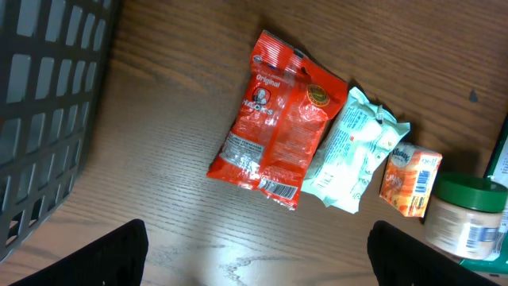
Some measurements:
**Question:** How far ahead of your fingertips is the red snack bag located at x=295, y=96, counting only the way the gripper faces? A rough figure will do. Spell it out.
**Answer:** Seven inches.

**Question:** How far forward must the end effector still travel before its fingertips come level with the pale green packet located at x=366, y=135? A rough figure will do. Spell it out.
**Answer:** Seven inches.

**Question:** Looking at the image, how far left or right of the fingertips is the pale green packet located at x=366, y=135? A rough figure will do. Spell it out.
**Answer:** Right: five inches.

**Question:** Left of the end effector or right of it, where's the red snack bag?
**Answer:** Right.

